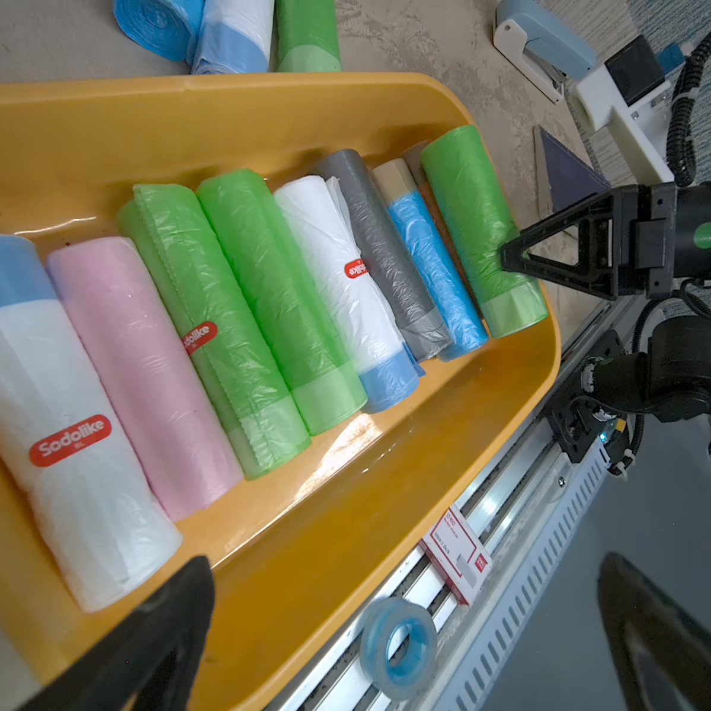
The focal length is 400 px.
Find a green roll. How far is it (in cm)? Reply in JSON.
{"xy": [456, 161], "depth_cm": 28.6}
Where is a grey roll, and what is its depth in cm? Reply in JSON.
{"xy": [381, 245], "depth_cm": 27.3}
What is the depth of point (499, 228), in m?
0.290
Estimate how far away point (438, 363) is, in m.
0.340
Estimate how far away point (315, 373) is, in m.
0.229
